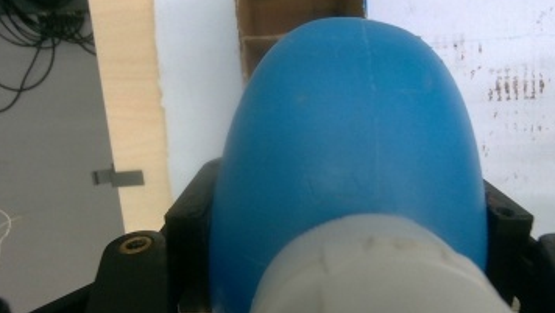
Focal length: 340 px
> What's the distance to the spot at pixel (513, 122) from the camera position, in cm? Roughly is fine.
42
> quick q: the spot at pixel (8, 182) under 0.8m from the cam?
no
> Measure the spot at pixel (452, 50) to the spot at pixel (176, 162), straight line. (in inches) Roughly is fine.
15
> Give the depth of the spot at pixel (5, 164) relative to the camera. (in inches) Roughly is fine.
42
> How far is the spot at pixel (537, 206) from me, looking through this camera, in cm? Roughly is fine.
44
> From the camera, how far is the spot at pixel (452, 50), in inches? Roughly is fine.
16
